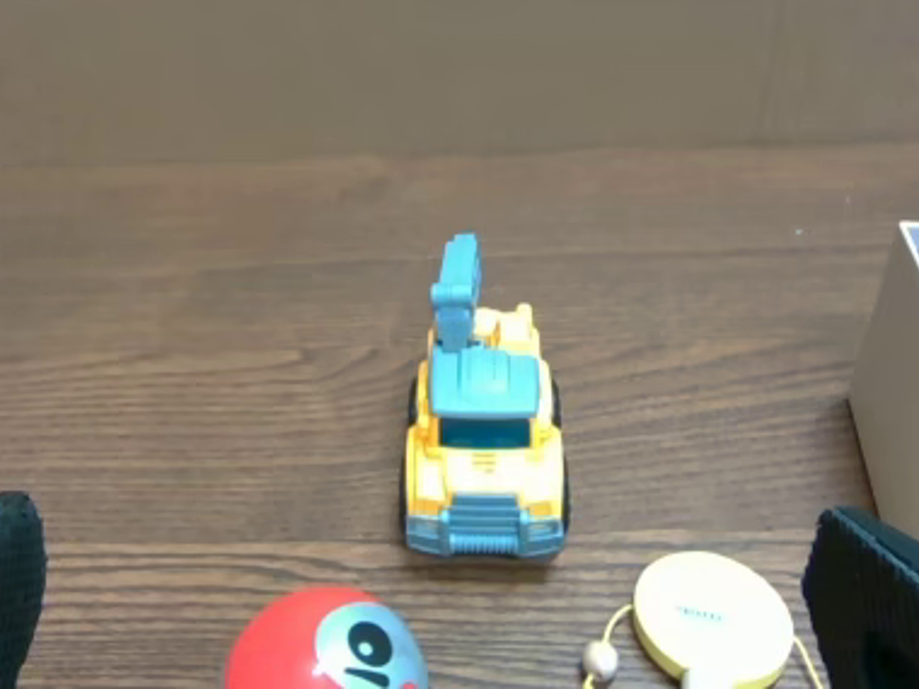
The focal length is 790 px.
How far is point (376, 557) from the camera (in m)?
0.296
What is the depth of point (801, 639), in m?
0.260
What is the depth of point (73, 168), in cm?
62.0
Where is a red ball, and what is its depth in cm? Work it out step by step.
Location: (322, 641)
Opposite edges: (240, 638), (412, 638)
Span in pixels = 412 − 240 = 172 px
Physical span ≈ 4.7 cm
Distance = focal length × physical span ÷ span in pixels = 790 × 4.7 ÷ 172 = 21.6 cm
